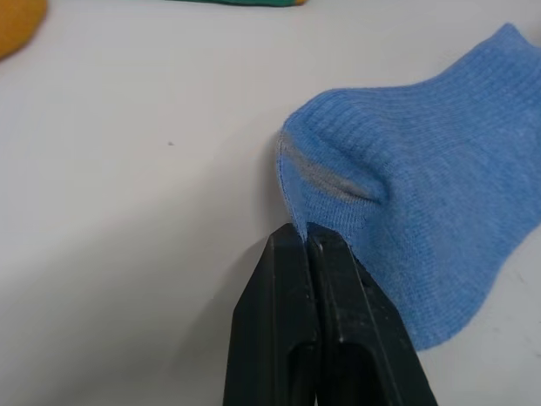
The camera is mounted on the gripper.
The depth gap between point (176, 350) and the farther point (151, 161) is 2.2 centimetres.
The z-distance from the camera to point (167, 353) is 8.2 centimetres.
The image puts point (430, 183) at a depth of 11.1 centimetres.
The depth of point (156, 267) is 9.1 centimetres.
